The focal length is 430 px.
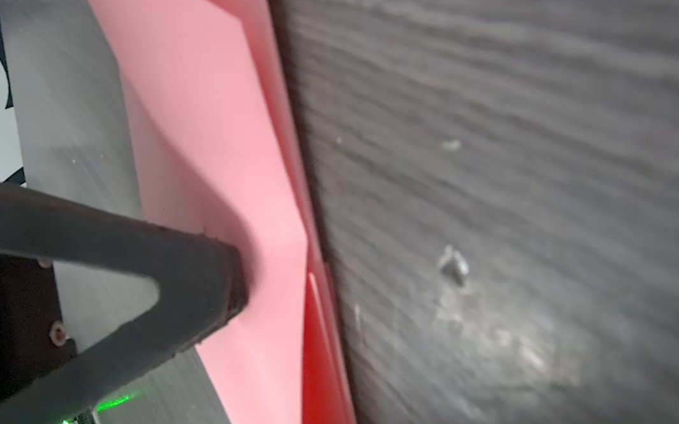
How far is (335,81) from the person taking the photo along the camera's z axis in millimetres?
72

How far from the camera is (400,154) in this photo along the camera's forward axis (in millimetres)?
65

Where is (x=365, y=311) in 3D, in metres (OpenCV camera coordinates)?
(0.004, 0.017, 0.076)

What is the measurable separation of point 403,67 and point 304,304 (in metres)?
0.047

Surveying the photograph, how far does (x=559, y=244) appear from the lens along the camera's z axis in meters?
0.050

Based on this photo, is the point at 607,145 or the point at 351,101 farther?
the point at 351,101

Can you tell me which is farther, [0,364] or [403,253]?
[0,364]

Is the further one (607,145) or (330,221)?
(330,221)

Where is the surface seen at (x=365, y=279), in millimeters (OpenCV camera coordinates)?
(4, 11, 75)

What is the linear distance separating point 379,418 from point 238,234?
50 millimetres

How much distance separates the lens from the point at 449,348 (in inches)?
2.50

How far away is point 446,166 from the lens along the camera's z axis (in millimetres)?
59

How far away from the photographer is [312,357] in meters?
0.087

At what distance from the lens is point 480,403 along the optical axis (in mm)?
61

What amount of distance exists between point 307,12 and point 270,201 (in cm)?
3.5

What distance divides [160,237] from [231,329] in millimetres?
36

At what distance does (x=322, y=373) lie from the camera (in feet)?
0.281

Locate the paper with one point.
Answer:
(198, 80)
